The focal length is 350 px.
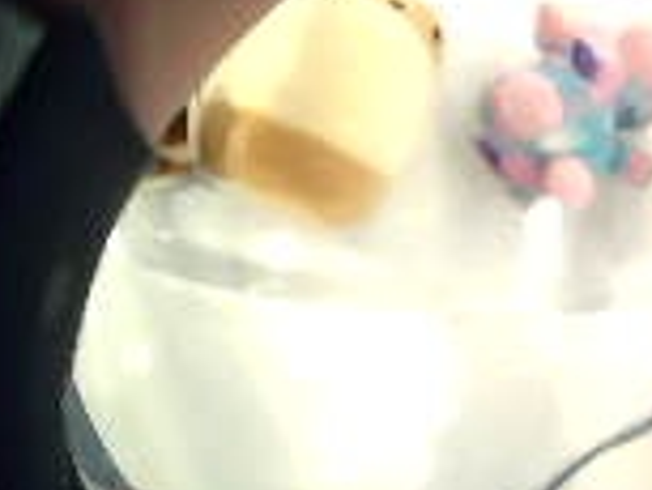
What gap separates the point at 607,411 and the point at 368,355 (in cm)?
20.6

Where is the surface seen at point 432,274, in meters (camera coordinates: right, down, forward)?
(0.065, 0.019, 0.210)

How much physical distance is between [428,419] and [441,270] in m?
0.107

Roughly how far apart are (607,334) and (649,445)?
0.145 m

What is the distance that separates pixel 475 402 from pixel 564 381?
75 millimetres

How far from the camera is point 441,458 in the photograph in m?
0.223

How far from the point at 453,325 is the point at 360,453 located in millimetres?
120

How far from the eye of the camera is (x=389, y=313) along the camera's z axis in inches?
8.58

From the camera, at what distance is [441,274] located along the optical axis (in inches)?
8.22

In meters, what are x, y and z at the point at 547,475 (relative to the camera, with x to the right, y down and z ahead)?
(0.165, 0.211, 0.219)

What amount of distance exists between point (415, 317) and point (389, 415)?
7.4 centimetres

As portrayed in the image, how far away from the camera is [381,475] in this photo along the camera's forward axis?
22.8 cm

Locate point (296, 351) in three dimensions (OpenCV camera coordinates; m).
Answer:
(-0.023, 0.070, 0.233)

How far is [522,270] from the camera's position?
0.633 ft

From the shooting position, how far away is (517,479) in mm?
226

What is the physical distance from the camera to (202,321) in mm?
246

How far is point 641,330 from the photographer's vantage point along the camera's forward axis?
0.190 metres

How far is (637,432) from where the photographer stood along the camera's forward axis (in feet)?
0.633
